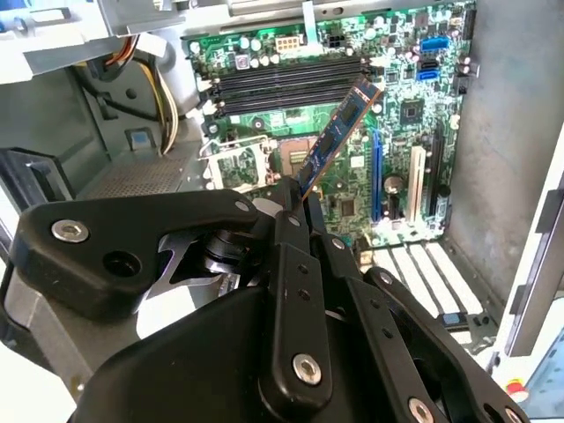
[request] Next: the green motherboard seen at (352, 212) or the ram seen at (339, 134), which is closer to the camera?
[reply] ram
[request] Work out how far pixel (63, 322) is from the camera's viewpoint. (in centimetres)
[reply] 6.4
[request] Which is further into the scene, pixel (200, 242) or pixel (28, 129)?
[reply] pixel (28, 129)
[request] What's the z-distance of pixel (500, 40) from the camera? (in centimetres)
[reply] 26.6
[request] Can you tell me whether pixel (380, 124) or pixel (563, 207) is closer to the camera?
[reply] pixel (563, 207)
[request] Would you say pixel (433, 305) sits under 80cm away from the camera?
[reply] Yes
